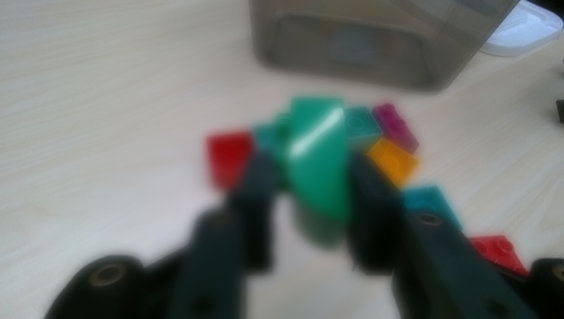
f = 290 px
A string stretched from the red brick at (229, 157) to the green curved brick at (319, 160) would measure 107 millimetres.
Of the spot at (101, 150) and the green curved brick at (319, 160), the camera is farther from the spot at (101, 150).
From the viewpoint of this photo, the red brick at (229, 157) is 199 millimetres away.
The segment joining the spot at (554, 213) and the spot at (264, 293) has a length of 217 millimetres.
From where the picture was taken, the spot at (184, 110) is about 245 millimetres away.
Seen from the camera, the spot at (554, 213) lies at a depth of 210 millimetres.
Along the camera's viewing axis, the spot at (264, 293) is 162 millimetres out.
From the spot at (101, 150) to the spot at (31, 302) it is 103 millimetres.
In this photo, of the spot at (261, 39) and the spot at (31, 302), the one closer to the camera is the spot at (31, 302).
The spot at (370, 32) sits 237 millimetres from the camera.
